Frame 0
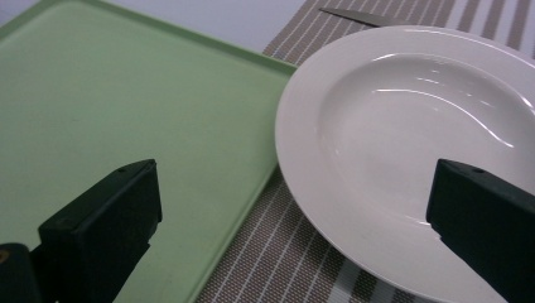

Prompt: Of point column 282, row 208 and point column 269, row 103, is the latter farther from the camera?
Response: yes

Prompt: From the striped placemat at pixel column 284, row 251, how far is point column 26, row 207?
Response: 20.5 centimeters

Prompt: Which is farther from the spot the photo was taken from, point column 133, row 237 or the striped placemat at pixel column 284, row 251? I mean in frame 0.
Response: the striped placemat at pixel column 284, row 251

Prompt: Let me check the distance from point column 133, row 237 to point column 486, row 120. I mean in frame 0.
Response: 25.4 centimeters

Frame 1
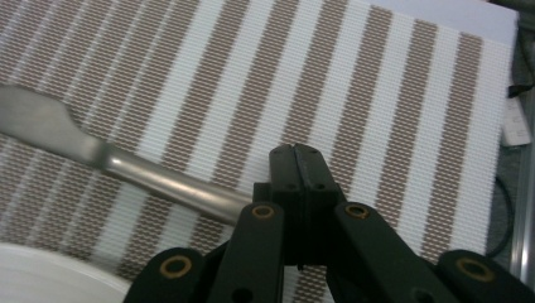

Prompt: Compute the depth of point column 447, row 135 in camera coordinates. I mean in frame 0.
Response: 21.3 centimeters

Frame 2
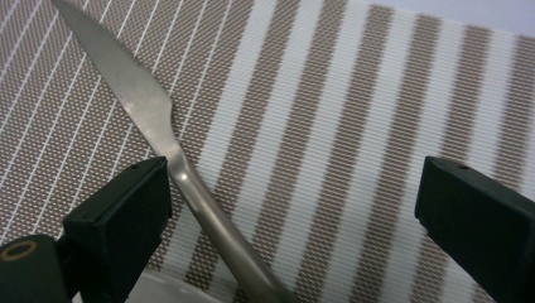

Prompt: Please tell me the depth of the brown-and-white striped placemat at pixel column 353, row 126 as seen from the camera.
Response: 12.4 centimeters

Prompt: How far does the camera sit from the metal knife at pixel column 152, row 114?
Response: 13.1 centimeters

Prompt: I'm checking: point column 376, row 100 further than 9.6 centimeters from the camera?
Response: yes

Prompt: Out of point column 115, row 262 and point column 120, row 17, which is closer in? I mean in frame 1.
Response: point column 115, row 262

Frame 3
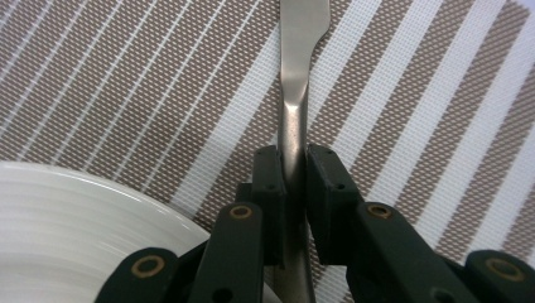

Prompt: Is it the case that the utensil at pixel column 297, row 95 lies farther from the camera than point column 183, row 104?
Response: no

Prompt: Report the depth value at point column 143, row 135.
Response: 11.2 centimeters

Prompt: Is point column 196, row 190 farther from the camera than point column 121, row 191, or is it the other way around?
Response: point column 196, row 190

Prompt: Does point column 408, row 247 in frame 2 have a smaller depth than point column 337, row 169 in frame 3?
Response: no

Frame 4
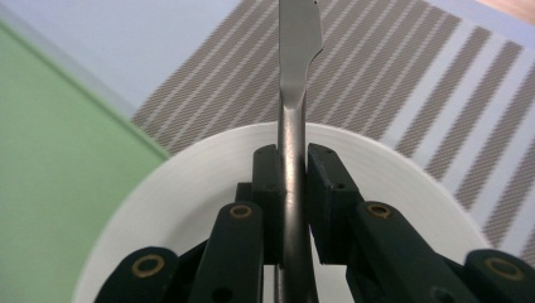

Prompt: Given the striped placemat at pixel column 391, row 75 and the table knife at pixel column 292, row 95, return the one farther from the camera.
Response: the striped placemat

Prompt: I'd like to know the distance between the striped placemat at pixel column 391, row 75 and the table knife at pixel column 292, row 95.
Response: 12.5 centimeters

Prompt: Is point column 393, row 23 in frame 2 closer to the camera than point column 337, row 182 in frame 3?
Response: no

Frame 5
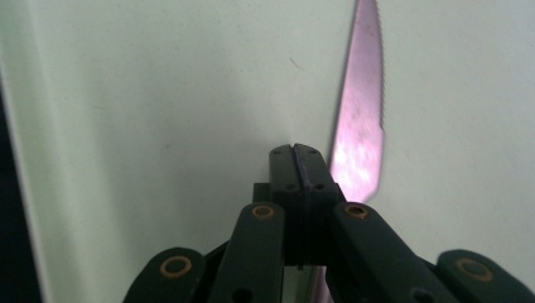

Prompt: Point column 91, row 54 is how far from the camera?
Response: 13.1 centimeters

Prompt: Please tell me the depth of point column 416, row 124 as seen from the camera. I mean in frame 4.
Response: 18.6 centimeters

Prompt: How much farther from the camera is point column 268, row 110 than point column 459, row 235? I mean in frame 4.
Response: 6.1 centimeters

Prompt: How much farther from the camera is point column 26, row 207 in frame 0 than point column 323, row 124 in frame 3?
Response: 10.3 centimeters

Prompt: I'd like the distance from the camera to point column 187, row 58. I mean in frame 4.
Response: 21.4 centimeters

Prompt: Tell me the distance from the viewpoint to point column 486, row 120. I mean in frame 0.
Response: 21.3 centimeters

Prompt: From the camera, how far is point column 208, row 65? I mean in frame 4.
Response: 21.1 centimeters

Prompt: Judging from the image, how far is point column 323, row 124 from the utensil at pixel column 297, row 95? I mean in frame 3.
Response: 2.6 centimeters

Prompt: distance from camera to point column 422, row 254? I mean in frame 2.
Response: 11.3 centimeters

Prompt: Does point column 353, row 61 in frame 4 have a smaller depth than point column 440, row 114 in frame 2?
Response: no

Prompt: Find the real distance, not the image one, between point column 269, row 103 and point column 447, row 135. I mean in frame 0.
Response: 14.7 centimeters

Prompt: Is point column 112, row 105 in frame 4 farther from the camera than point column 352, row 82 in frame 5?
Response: yes

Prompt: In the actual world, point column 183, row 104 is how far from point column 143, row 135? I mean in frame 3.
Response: 2.1 centimeters

